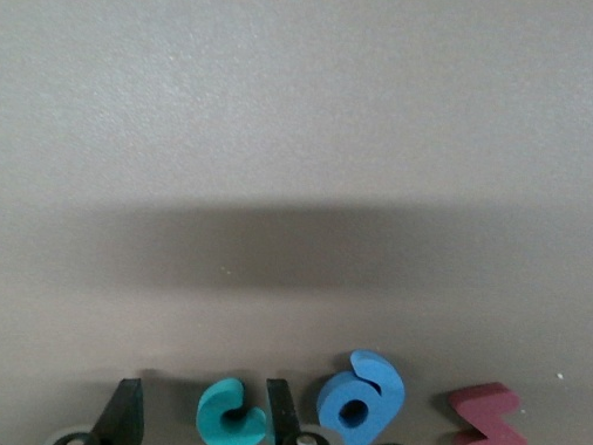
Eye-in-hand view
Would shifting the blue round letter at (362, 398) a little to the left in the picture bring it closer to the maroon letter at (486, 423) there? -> No
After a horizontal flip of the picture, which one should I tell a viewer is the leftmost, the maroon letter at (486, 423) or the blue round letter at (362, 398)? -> The maroon letter
